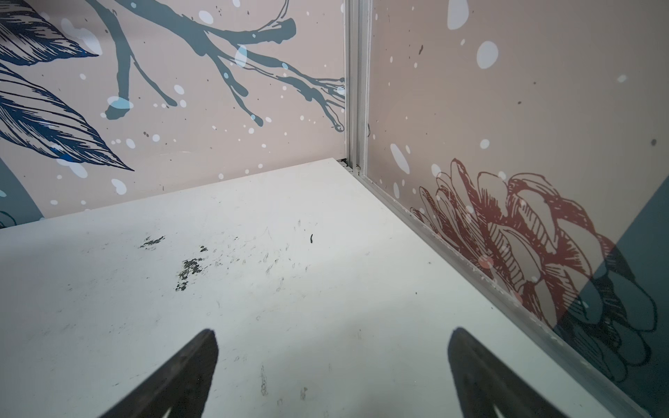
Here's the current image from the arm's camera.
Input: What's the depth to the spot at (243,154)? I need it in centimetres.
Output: 47.5 centimetres.
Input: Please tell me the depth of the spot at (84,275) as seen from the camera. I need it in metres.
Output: 0.279 metres.
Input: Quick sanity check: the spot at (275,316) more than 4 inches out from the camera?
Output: Yes.
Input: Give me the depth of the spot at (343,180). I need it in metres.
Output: 0.443 metres.
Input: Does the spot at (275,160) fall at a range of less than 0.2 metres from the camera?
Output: No.
